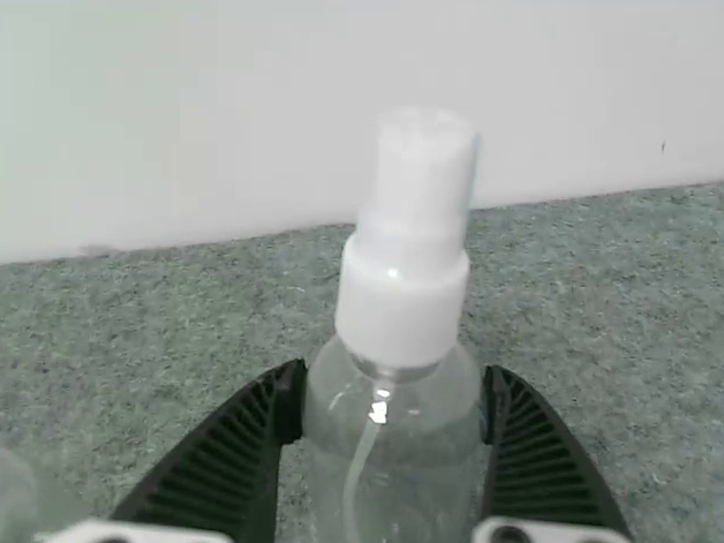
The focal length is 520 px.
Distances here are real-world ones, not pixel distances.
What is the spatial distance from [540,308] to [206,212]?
217 mm

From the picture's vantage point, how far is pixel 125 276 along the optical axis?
0.319 metres

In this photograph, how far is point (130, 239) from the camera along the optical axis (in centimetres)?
35.2

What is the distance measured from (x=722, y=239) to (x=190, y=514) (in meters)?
0.346

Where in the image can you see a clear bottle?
[393, 444]

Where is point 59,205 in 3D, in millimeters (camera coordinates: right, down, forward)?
(-191, -41, 329)

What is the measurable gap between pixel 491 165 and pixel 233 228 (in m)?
0.177

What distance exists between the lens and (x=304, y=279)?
0.309m

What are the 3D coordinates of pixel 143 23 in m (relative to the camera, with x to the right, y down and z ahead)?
(-0.107, -0.121, 0.255)

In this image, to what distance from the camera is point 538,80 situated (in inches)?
11.87

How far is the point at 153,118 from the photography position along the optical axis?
0.290 m

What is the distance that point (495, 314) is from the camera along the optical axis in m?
0.299

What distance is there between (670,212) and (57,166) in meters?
0.382

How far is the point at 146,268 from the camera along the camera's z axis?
0.324 meters

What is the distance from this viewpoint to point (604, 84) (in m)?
0.307

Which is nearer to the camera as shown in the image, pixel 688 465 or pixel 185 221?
pixel 688 465
